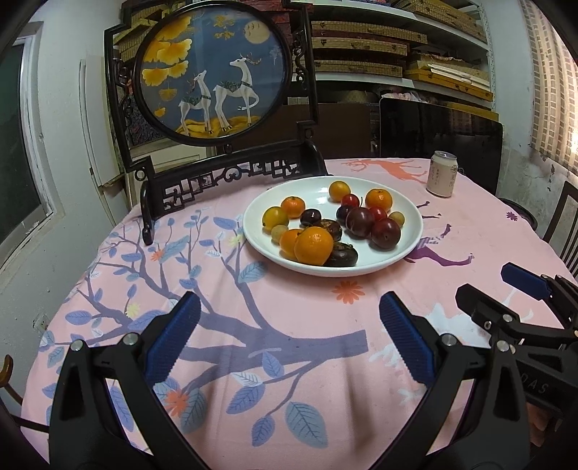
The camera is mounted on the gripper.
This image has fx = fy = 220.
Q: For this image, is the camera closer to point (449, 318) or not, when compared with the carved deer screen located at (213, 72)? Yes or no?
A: Yes.
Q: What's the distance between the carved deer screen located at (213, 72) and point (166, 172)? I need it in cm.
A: roughly 20.8 centimetres
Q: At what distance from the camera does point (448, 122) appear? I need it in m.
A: I'd estimate 0.916 metres.
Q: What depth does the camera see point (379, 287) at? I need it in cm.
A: Roughly 22.5 centimetres from the viewpoint.
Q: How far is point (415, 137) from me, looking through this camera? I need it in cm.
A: The depth is 97.6 centimetres.
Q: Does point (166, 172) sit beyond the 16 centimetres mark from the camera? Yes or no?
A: Yes.
